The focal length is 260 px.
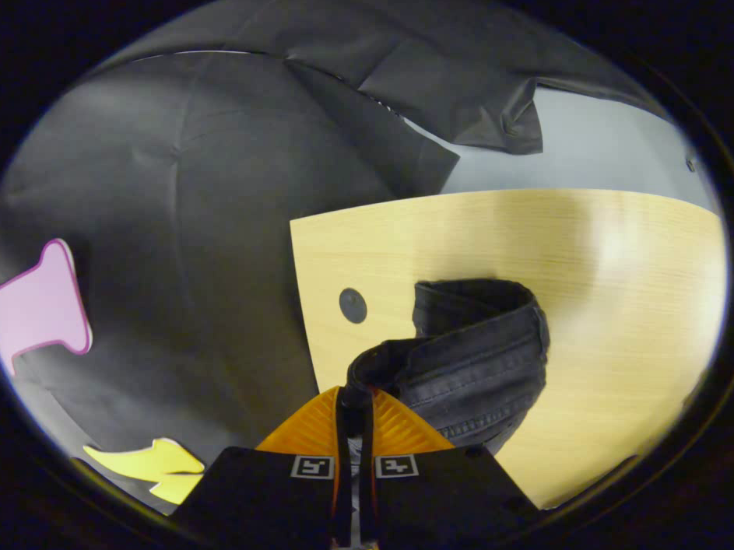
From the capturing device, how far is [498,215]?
0.20 meters

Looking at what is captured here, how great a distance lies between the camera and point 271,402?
38.8cm

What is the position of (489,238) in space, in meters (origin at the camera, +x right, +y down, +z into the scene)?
(0.114, -0.039, 0.211)

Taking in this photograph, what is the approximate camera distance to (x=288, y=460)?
5.7 centimetres

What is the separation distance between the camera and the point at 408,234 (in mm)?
273

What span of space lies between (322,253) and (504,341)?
298 millimetres

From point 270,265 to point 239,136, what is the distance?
25.9 cm

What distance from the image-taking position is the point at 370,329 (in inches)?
13.60

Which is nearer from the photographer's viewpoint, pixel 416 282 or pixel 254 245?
pixel 416 282

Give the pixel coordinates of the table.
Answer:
[615,270]

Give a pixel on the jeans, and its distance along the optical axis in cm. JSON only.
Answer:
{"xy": [482, 363], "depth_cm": 14.9}

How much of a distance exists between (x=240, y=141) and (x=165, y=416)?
1.739 feet

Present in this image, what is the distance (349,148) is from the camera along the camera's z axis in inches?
18.11

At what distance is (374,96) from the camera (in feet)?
1.72

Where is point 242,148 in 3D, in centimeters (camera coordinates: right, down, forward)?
(-19.7, -23.6, 32.0)

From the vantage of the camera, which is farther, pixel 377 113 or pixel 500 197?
pixel 377 113

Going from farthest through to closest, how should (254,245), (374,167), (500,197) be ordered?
1. (374,167)
2. (254,245)
3. (500,197)

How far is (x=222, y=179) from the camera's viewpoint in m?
0.31

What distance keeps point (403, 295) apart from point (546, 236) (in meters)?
0.18
